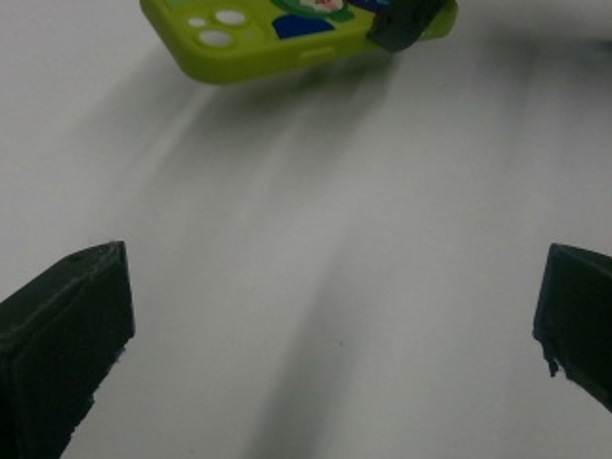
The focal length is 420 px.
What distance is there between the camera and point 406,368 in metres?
0.185

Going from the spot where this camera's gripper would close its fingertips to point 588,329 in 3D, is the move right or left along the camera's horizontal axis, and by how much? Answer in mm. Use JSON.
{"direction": "right", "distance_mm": 45}

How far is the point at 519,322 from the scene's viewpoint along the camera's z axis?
0.203 m

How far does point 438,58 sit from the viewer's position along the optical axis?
0.960 ft

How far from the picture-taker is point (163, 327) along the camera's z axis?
0.181 meters

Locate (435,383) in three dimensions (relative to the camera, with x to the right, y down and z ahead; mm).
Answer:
(57, 68, 184)

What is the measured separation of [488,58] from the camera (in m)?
0.299

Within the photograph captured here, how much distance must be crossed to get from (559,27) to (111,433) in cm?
40.2

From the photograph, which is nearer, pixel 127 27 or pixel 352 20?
pixel 352 20

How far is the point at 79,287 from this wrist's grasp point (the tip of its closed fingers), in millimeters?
64

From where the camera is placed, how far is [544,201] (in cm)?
24.2

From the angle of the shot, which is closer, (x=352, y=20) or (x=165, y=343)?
(x=165, y=343)

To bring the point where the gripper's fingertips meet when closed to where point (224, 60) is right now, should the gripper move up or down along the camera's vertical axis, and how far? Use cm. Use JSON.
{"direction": "up", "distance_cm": 8.4}

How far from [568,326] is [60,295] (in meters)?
0.092

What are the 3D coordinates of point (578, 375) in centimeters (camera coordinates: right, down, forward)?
(5.2, 2.8, 8.0)

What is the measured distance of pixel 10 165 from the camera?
212 mm

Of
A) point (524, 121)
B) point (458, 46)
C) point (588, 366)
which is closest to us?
point (588, 366)

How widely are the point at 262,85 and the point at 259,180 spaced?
74mm

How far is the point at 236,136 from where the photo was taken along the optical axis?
0.778 ft

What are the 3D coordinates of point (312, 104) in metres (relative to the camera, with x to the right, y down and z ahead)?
(0.004, -0.077, 0.257)

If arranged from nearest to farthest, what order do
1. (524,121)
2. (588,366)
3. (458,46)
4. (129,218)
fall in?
(588,366) → (129,218) → (524,121) → (458,46)

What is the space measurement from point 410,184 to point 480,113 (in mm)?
82

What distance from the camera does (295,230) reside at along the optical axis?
0.696ft

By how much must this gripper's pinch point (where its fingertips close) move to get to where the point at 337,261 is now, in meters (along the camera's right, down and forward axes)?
(0.009, 0.008, 0.093)

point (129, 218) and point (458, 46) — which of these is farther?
point (458, 46)

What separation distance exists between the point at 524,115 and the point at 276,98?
0.535ft

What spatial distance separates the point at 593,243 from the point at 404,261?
0.112m
